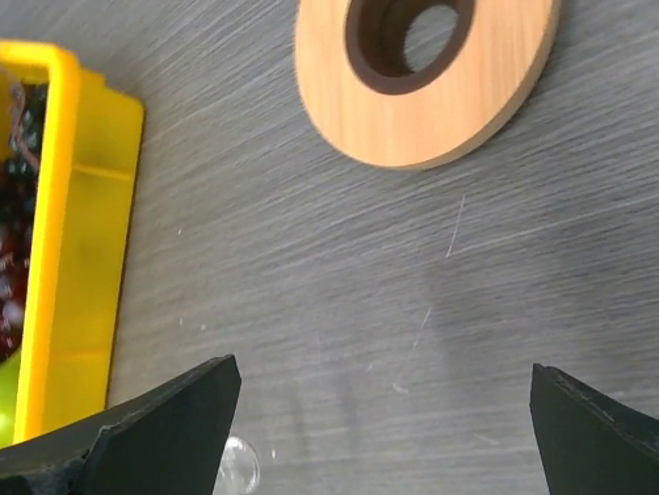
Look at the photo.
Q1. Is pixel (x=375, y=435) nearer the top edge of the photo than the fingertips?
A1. No

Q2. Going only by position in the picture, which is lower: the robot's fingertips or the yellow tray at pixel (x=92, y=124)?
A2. The robot's fingertips

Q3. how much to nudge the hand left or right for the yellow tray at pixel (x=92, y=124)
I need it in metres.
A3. 0.177 m left

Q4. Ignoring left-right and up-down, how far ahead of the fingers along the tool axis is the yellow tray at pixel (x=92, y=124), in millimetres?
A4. Approximately 201 mm

